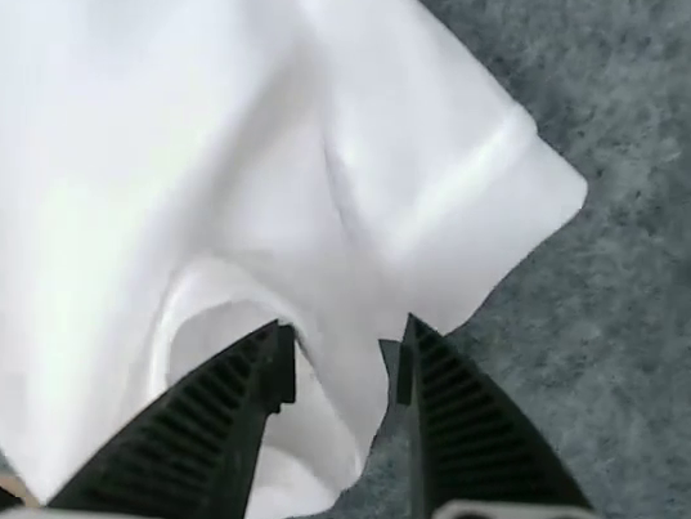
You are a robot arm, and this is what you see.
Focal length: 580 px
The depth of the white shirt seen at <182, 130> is 12.9 centimeters.
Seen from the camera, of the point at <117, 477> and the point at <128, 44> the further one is the point at <128, 44>.
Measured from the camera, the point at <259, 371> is 11.3 centimeters away.
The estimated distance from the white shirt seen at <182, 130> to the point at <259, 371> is 5.6 centimeters.
